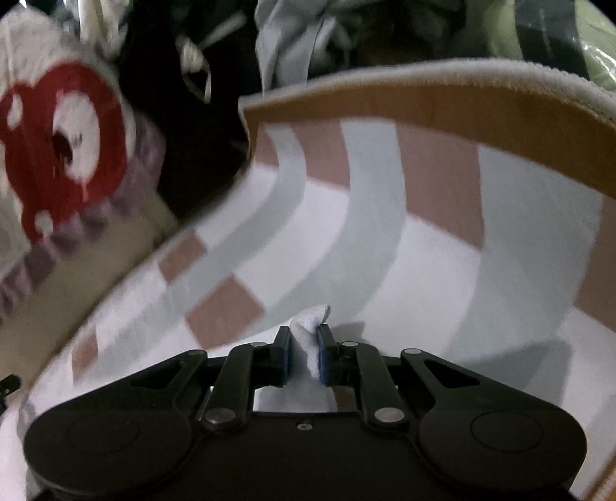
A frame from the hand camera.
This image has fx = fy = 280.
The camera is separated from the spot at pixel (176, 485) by 0.034 meters.
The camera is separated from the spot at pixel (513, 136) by 0.089 meters.
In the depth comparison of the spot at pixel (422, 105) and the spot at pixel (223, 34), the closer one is the spot at pixel (422, 105).
